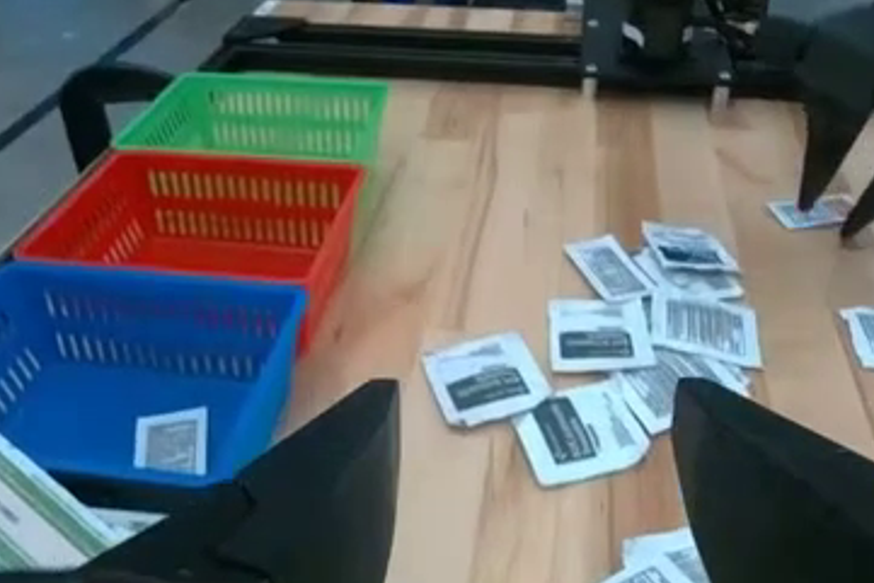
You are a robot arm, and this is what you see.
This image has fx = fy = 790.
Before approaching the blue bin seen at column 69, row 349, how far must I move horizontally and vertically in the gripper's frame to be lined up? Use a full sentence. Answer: To center the blue bin seen at column 69, row 349 on the tool axis, the gripper moves 21.0 cm left and 10.8 cm down.
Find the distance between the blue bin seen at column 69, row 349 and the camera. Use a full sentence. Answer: The camera sees the blue bin at a depth of 38.8 cm.
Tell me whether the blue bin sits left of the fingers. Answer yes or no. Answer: Yes.
